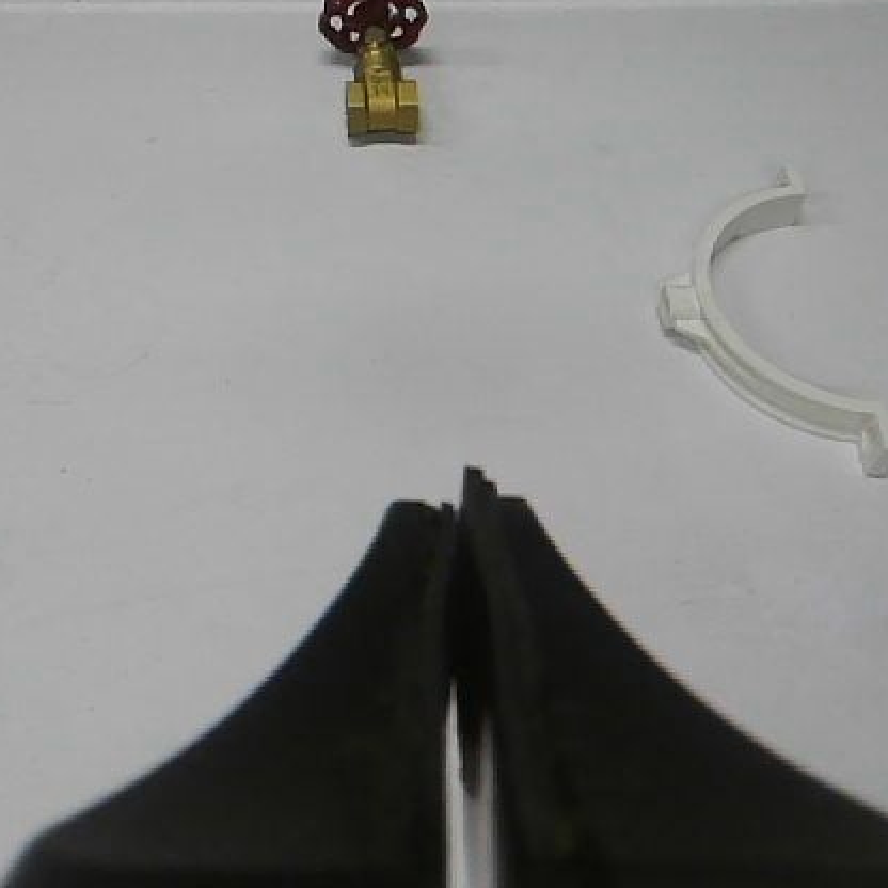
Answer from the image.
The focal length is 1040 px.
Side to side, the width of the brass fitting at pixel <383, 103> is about 1.2 inches.
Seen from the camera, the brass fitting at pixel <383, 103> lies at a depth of 18.9 inches.
